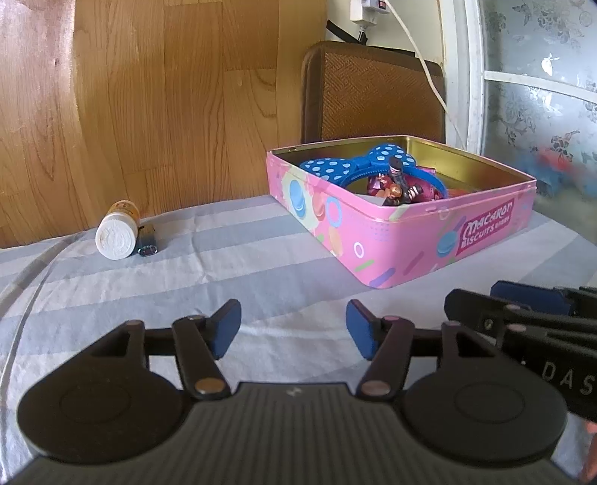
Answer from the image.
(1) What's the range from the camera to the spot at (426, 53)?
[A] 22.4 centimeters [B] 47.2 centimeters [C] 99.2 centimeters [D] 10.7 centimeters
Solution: B
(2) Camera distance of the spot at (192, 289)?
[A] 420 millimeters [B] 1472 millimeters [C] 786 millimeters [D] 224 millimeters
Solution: D
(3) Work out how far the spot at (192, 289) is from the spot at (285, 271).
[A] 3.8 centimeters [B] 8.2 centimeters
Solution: B
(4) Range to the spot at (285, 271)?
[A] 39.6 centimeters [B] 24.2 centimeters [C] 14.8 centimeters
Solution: B
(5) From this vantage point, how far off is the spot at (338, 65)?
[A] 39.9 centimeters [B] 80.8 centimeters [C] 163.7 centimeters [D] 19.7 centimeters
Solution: A
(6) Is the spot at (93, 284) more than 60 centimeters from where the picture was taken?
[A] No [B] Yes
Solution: A
